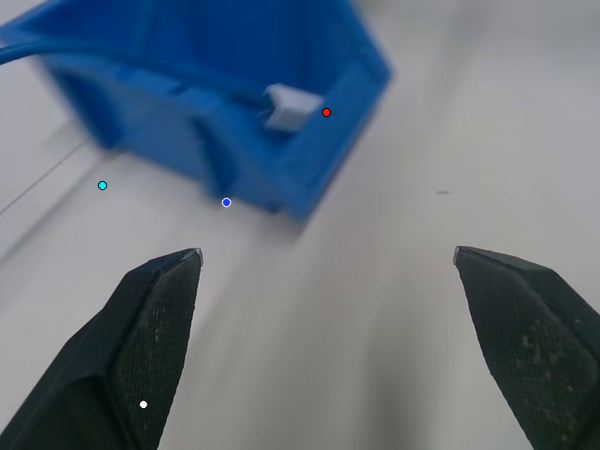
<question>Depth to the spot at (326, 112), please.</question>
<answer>19.4 centimeters.</answer>
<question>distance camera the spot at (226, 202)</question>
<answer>21.7 centimeters.</answer>
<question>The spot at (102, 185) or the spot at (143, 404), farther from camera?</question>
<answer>The spot at (102, 185).</answer>
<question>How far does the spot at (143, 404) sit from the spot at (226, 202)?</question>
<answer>16.0 centimeters.</answer>
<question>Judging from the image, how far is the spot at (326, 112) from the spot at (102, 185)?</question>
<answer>15.0 centimeters.</answer>
